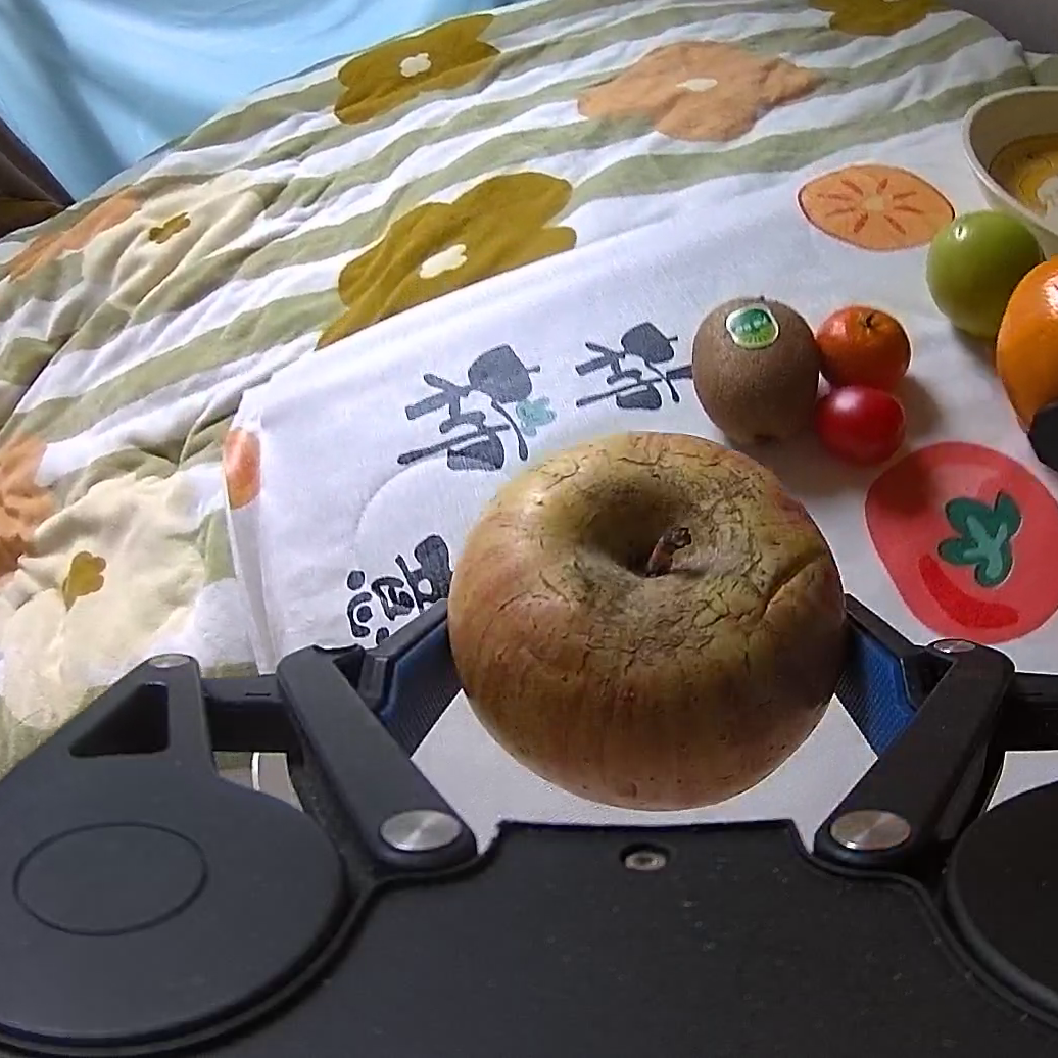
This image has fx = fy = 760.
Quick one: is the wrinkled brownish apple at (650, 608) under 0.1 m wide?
Yes

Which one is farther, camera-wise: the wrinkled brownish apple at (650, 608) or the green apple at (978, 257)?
It would be the green apple.

